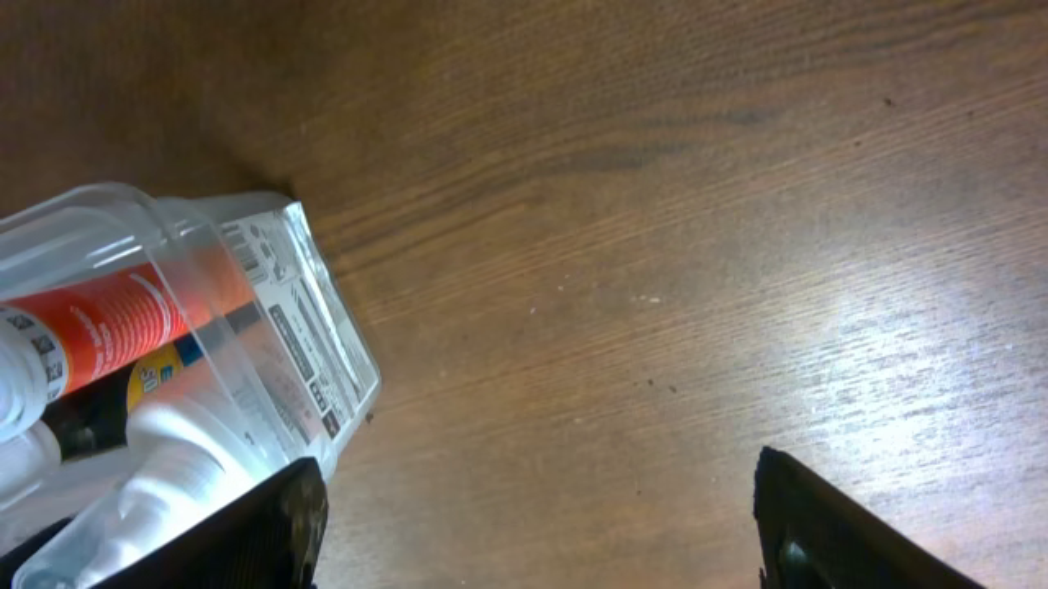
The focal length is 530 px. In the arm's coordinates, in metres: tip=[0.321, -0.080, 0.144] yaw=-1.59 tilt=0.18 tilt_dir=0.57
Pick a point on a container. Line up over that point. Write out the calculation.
Container: pixel (264, 408)
Going straight down, the gripper lands at: (554, 275)
Gap right in the image ≈ -0.091 m
Gap up in the image ≈ -0.026 m
Image right, in the arm's axes = (cos(yaw), sin(yaw)) = (cos(-1.59), sin(-1.59)) = (-0.019, -1.000)
Image up, in the arm's axes = (-sin(yaw), cos(yaw)) = (1.000, -0.019)
Move = gap right × image right + gap up × image up = -0.091 × (-0.019, -1.000) + (-0.026) × (1.000, -0.019) = (-0.024, 0.091) m
New position = tip + move = (0.321, -0.080) + (-0.024, 0.091) = (0.297, 0.011) m
Distance to move = √((-0.024)² + 0.091²) = 0.094 m
Lined up already (within 0.02 m)? 0.094 ≥ 0.02, so no
